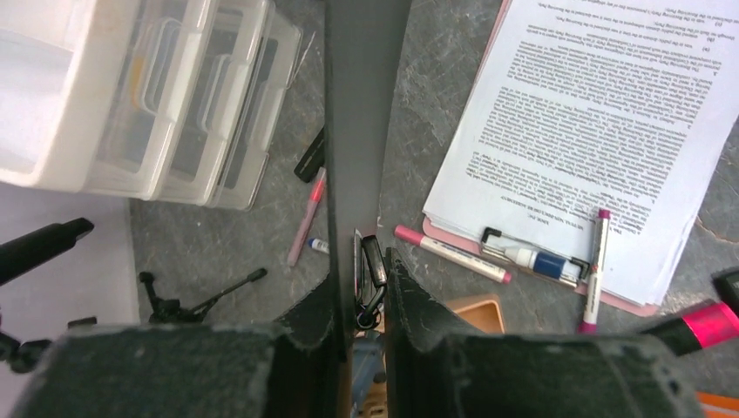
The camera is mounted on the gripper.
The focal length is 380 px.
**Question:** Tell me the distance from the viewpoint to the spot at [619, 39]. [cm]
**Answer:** Around 34 cm

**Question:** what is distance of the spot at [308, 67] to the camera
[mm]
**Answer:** Around 454 mm

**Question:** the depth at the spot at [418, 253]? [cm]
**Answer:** Around 40 cm

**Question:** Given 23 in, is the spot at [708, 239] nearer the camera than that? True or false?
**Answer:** True

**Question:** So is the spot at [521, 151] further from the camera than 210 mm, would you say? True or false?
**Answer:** True

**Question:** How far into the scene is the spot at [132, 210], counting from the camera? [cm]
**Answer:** Around 54 cm

